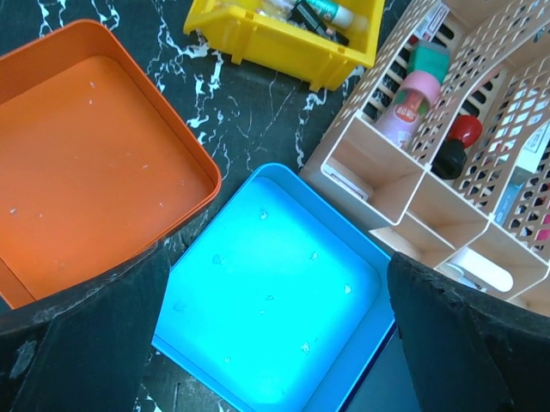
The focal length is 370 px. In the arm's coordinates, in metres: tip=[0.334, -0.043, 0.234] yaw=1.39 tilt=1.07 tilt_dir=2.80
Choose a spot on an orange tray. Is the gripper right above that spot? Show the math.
Orange tray: at (70, 173)
Going straight down, the gripper lands at: (212, 265)
Gap right in the picture ≈ -0.129 m
Gap up in the picture ≈ 0.080 m
Picture right, in the arm's axes = (cos(yaw), sin(yaw)) = (cos(1.39), sin(1.39)) = (0.180, 0.984)
Picture up, in the arm's axes = (-sin(yaw), cos(yaw)) = (-0.984, 0.180)
Move = gap right × picture right + gap up × picture up = -0.129 × (0.180, 0.984) + 0.080 × (-0.984, 0.180) = (-0.102, -0.113) m
Goal = tip + move = (0.334, -0.043) + (-0.102, -0.113) = (0.232, -0.156) m
Length of the move = √((-0.102)² + (-0.113)²) = 0.152 m
Lined up (within 0.02 m)? 0.152 ≥ 0.02, so no
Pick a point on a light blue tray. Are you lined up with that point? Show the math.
Light blue tray: at (275, 322)
Going straight down, the gripper lands at: (212, 265)
Gap right in the picture ≈ 0.063 m
Gap up in the picture ≈ -0.055 m
Picture right, in the arm's axes = (cos(yaw), sin(yaw)) = (cos(1.39), sin(1.39)) = (0.180, 0.984)
Picture up, in the arm's axes = (-sin(yaw), cos(yaw)) = (-0.984, 0.180)
Move = gap right × picture right + gap up × picture up = 0.063 × (0.180, 0.984) + (-0.055) × (-0.984, 0.180) = (0.065, 0.052) m
Goal = tip + move = (0.334, -0.043) + (0.065, 0.052) = (0.399, 0.009) m
Length of the move = √(0.065² + 0.052²) = 0.083 m
Lined up (within 0.02 m)? 0.083 ≥ 0.02, so no
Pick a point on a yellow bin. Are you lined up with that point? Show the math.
Yellow bin: at (242, 33)
Going straight down, the gripper lands at: (212, 265)
Gap right in the picture ≈ 0.013 m
Gap up in the picture ≈ 0.210 m
Picture right, in the arm's axes = (cos(yaw), sin(yaw)) = (cos(1.39), sin(1.39)) = (0.180, 0.984)
Picture up, in the arm's axes = (-sin(yaw), cos(yaw)) = (-0.984, 0.180)
Move = gap right × picture right + gap up × picture up = 0.013 × (0.180, 0.984) + 0.210 × (-0.984, 0.180) = (-0.204, 0.051) m
Goal = tip + move = (0.334, -0.043) + (-0.204, 0.051) = (0.130, 0.008) m
Length of the move = √((-0.204)² + 0.051²) = 0.210 m
Lined up (within 0.02 m)? 0.210 ≥ 0.02, so no
